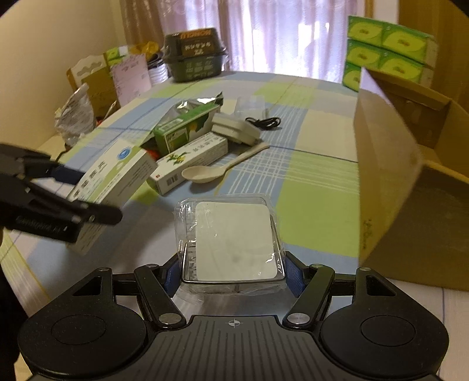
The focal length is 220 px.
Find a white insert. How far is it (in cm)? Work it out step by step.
Pixel: (233, 234)
Endpoints: (195, 241), (272, 241)
Apparent size = 272 − 195 = 77 px
True size ≈ 4.6 cm
Depth = focal length × true size ÷ apparent size = 220 × 4.6 ÷ 77 = 13.1 cm
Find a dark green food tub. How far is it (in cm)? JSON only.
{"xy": [194, 54], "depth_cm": 55.2}
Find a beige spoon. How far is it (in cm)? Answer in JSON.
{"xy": [199, 173], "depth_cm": 27.6}
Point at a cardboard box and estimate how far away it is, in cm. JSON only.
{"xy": [421, 191], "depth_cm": 10.0}
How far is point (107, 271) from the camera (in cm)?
7.9
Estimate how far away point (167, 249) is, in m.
0.217
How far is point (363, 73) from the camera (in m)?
0.275
